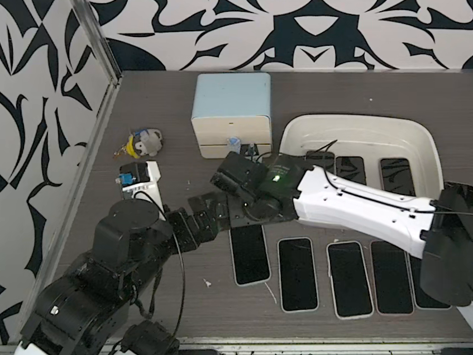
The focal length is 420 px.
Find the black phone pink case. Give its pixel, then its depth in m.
(296, 255), 0.885 m
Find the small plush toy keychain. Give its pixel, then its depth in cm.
(146, 143), 101.4 cm
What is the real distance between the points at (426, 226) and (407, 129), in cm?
53.5
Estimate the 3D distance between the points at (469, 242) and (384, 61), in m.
0.777
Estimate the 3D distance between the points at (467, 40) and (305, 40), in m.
0.457
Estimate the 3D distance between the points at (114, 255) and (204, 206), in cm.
15.8
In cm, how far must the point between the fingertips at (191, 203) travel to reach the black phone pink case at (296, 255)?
29.5
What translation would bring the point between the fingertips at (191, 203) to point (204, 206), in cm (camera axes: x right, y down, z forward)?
4.2, -1.4, -9.3
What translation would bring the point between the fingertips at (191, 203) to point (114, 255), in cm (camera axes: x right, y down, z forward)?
-2.8, 0.9, -23.2
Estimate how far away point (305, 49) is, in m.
1.209
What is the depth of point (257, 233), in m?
0.907
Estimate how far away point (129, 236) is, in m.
0.471
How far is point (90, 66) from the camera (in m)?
1.156
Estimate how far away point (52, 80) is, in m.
0.976
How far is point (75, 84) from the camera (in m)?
1.074
